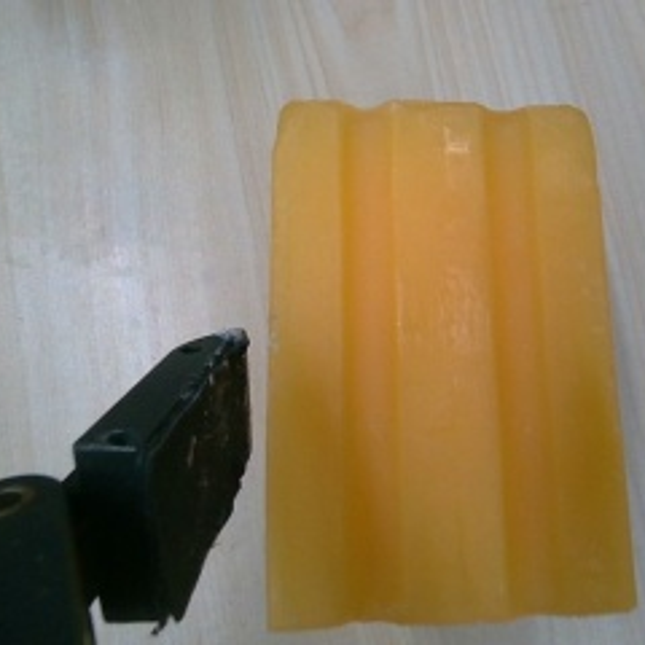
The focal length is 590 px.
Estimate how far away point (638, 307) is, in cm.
21.1
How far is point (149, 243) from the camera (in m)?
0.204
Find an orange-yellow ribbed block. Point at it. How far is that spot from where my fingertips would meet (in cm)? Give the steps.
Where the fingertips would meet: at (443, 356), depth ≈ 11.2 cm
Orange-yellow ribbed block: at (447, 490), depth ≈ 11.1 cm
Forward = object depth - fingertip depth = 11.1 - 11.2 = -0.1 cm
Right of the fingertips ≈ 0.1 cm
Down from the fingertips ≈ 2.6 cm
Straight-line distance = √(forward² + right² + down²) = √((-0.1)² + 0.1² + 2.6²) = 2.6 cm
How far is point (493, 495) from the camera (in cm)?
11.2
